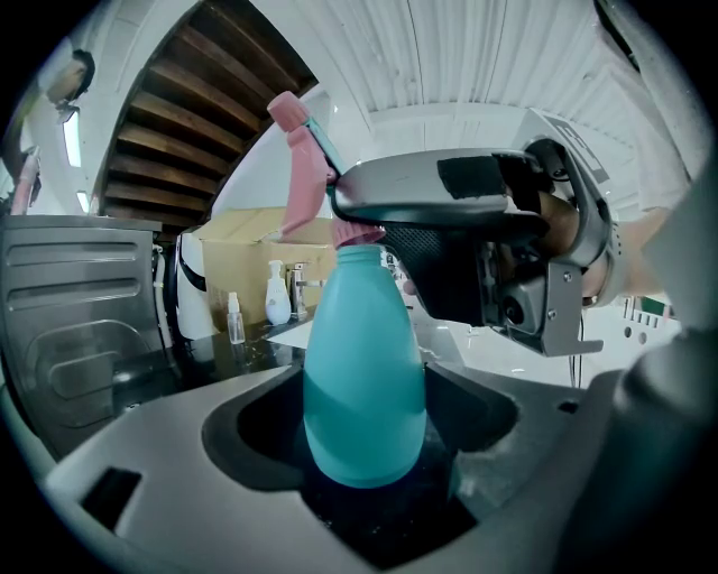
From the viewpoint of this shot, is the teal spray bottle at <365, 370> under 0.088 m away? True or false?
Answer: true
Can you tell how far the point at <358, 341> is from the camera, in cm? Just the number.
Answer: 6.7
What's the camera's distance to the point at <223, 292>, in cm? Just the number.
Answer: 56.1
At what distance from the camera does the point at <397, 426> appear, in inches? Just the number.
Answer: 2.4
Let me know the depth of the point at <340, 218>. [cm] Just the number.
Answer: 8.0
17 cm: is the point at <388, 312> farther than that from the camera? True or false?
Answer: false
